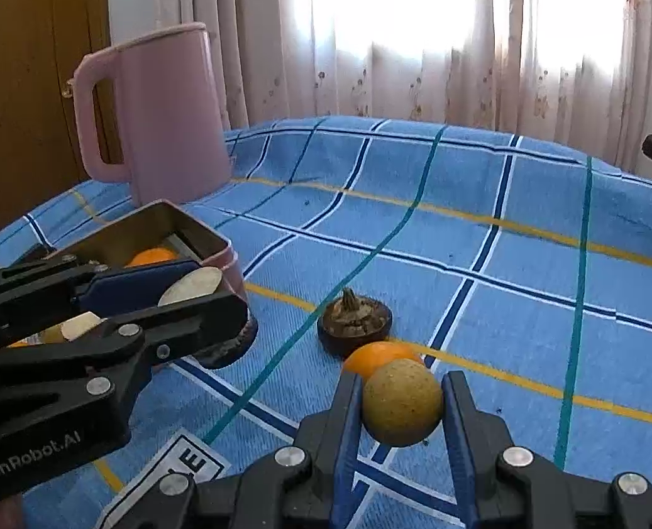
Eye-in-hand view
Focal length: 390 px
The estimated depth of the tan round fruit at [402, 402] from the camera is 4.0 inches.
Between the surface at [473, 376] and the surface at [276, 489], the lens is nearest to the surface at [276, 489].
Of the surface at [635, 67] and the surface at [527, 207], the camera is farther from the surface at [635, 67].
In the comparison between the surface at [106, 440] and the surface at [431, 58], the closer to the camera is the surface at [106, 440].
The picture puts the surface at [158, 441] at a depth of 6.7 inches.
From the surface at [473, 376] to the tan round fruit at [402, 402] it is 3.8 inches.
